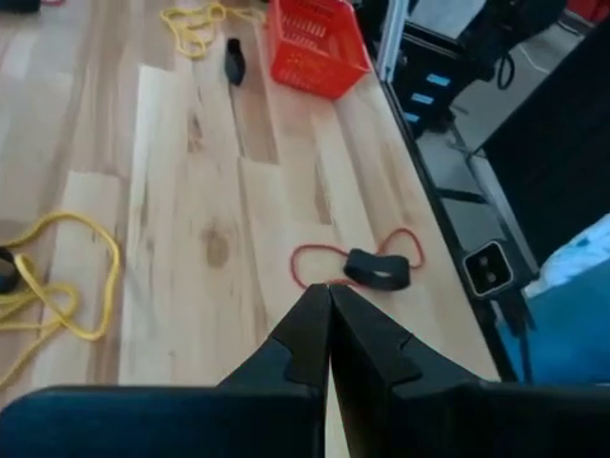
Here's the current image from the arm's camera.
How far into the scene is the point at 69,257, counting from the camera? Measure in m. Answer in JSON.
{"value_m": 0.262}
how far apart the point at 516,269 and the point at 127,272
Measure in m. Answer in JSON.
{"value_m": 0.329}
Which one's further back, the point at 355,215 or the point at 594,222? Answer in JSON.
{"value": "point at 594,222"}
